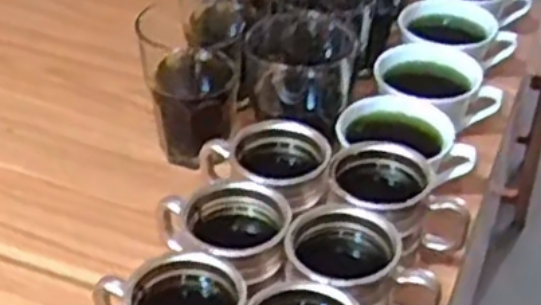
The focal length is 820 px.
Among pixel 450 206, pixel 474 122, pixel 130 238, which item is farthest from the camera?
pixel 474 122

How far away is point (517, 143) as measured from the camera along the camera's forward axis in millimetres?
2235

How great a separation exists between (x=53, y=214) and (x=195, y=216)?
0.161 m

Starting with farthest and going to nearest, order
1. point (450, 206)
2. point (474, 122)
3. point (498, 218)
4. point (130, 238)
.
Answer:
point (498, 218)
point (474, 122)
point (130, 238)
point (450, 206)

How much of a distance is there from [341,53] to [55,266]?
0.939 feet

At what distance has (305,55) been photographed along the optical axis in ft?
2.369

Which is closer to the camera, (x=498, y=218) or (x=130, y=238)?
(x=130, y=238)

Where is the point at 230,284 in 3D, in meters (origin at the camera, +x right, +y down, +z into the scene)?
(-0.026, 0.084, 0.522)

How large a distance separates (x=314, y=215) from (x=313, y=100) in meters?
0.172

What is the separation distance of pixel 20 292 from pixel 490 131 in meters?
0.455

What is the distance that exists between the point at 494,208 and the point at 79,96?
61.61 inches

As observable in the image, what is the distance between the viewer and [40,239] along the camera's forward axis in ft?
2.156

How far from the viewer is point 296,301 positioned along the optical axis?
0.513 metres

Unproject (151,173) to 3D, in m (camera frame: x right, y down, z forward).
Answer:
(-0.106, 0.019, 0.730)

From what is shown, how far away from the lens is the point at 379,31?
82.0 cm

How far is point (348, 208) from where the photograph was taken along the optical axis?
0.568 meters

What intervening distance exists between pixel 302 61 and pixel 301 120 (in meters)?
0.093

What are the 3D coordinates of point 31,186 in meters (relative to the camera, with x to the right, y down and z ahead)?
(-0.208, 0.029, 0.710)

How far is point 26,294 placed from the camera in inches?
24.06

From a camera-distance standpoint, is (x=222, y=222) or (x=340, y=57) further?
(x=340, y=57)

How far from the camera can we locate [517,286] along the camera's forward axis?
70.92 inches

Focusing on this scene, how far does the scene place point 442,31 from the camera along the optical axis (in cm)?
86.0
